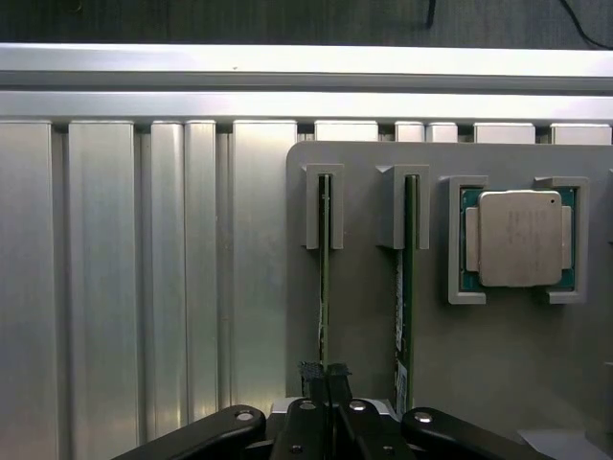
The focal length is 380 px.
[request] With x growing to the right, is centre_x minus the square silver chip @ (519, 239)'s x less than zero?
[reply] Yes.
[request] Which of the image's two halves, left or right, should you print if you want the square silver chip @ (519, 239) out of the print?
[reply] Left.
